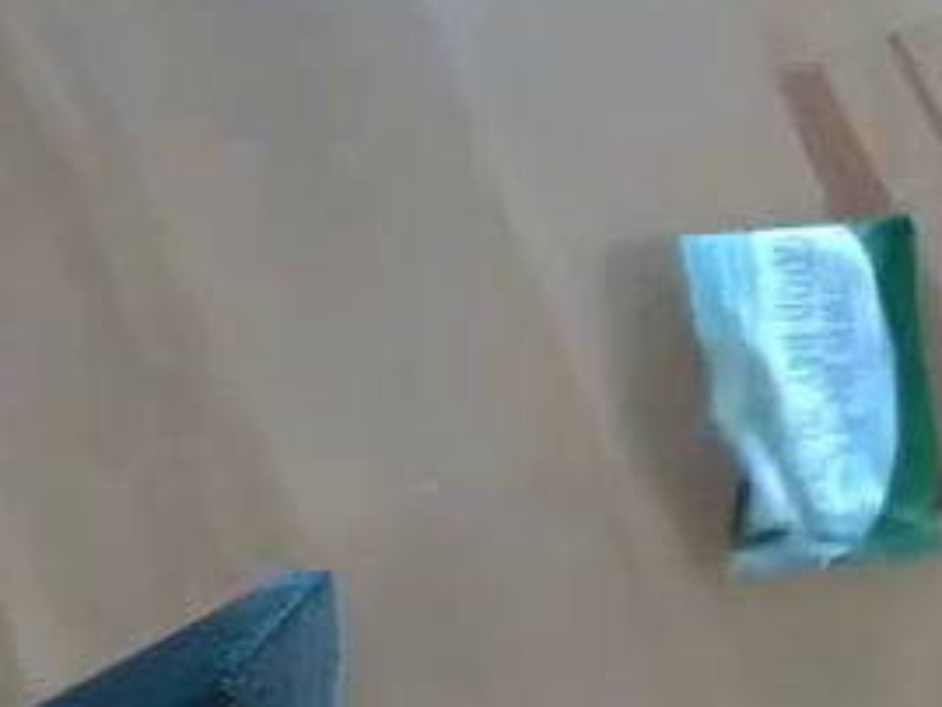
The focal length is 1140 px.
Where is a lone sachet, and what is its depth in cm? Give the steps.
Position in the image: (807, 390)
Edge pixels: (795, 230), (835, 563)
Apparent span = sqrt((835 - 795)^2 + (563 - 230)^2) = 335 px
Real span: about 4.9 cm
Depth = focal length * real span / apparent span = 1140 * 4.9 / 335 = 16.7 cm
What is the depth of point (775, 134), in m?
0.173
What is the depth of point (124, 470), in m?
0.171
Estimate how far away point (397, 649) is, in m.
0.169
